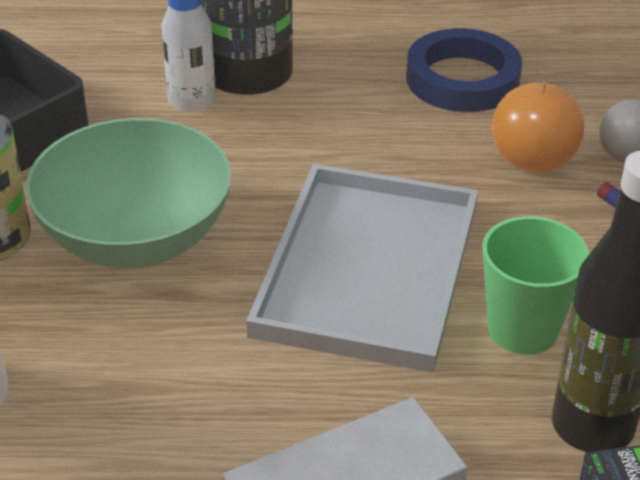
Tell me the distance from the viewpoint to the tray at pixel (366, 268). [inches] 40.3
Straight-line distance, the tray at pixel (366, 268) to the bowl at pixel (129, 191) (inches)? 8.7
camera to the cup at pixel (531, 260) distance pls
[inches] 38.2
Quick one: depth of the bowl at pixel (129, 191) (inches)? 42.8
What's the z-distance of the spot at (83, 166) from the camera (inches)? 42.3
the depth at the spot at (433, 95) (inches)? 46.9
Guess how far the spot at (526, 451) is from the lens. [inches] 34.9
